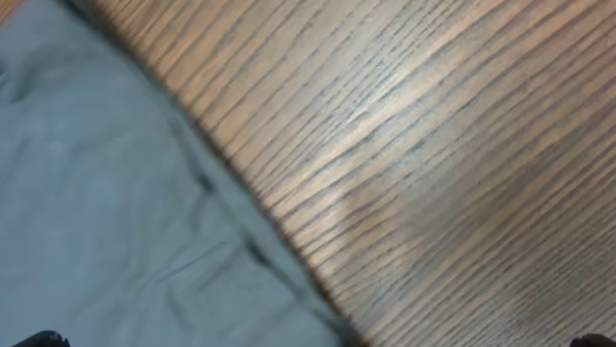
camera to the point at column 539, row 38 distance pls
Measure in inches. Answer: 9.3 in
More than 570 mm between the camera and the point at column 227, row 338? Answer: no
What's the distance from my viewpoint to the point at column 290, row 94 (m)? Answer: 0.267 m
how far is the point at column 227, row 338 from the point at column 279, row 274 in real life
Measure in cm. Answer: 4.7 cm
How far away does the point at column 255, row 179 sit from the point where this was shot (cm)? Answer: 27.4 cm
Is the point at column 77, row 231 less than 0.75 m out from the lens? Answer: yes
